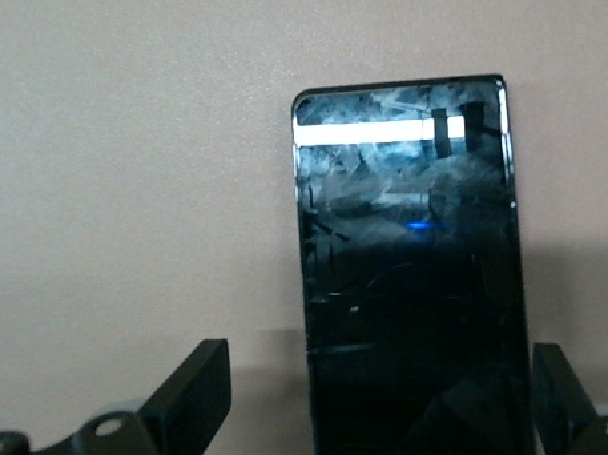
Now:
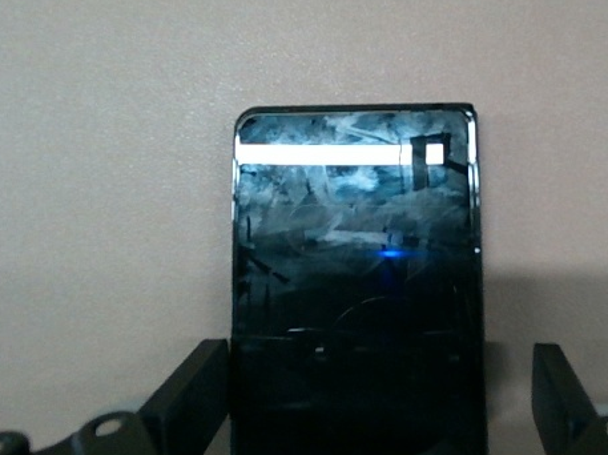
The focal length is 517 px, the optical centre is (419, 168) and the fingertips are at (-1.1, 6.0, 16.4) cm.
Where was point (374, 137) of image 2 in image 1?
[416, 109]
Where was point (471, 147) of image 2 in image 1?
[503, 113]
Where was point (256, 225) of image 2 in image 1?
[317, 193]
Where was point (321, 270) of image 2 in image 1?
[376, 229]
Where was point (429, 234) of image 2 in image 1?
[469, 193]
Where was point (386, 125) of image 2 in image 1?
[425, 98]
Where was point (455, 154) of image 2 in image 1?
[488, 121]
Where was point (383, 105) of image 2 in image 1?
[421, 80]
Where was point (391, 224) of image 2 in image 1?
[435, 185]
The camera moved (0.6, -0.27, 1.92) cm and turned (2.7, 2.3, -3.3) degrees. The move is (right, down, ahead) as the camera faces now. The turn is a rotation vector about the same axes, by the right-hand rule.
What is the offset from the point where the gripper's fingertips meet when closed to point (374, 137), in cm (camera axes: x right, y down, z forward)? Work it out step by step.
Same point in image 1: (416, 109)
Lens distortion: small
With the camera's turn undone = (416, 109) rotated by (-2.7, -2.3, 3.3) degrees = (398, 133)
Disparity in x = 398 - 374 = 24 px
Pixels from centre = 398 - 419 = -21 px
Depth = (focal length · move right - pixels from centre · move ahead) / disparity = (517 · 0.6 - (-21) · 1.92) / 24 = (310.2 - (-40.32)) / 24 = 350.52 / 24 = 14.6 cm
Right of the camera = (x - centre x) · depth / focal length = (374 - 419) · 14.6 / 517 = -1.3 cm
Down from the camera = (y - centre y) · depth / focal length = (137 - 168) · 14.6 / 517 = -0.9 cm
From the fingertips = (right, down, depth) - fingertips = (-1.3, -0.9, 14.6) - (-1.1, 6.0, 16.4) = (-0.2, -6.9, -1.8) cm
Would the fingertips close on that exact spot? no
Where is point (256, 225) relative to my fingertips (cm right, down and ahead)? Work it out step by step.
Same point in image 1: (317, 193)
Lens distortion: small
With the camera's turn undone = (317, 193) rotated by (-2.7, -2.3, 3.3) degrees = (293, 211)
Disparity in x = 293 - 256 = 37 px
Pixels from centre = 293 - 419 = -126 px
Depth = (focal length · move right - pixels from centre · move ahead) / disparity = (517 · 0.6 - (-126) · 1.92) / 37 = (310.2 - (-241.92)) / 37 = 552.12 / 37 = 14.9 cm
Right of the camera = (x - centre x) · depth / focal length = (256 - 419) · 14.9 / 517 = -4.7 cm
Down from the camera = (y - centre y) · depth / focal length = (225 - 168) · 14.9 / 517 = 1.6 cm
From the fingertips = (right, down, depth) - fingertips = (-4.7, 1.6, 14.9) - (-1.1, 6.0, 16.4) = (-3.6, -4.4, -1.5) cm
Would the fingertips close on that exact spot? no
